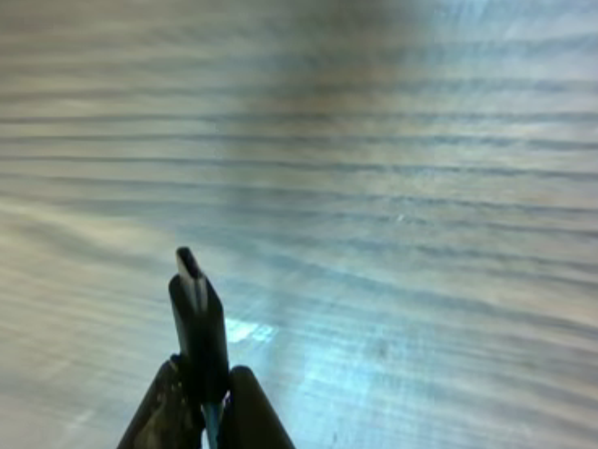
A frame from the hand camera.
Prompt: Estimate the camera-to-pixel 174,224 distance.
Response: 0.158 m.

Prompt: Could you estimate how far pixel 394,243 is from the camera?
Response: 0.153 m.

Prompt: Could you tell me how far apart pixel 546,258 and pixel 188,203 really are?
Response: 0.099 m.

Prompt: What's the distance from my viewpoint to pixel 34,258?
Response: 0.168 m.

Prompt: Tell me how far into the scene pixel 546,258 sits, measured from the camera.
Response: 0.151 m.

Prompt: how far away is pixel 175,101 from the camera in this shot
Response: 0.144 m.

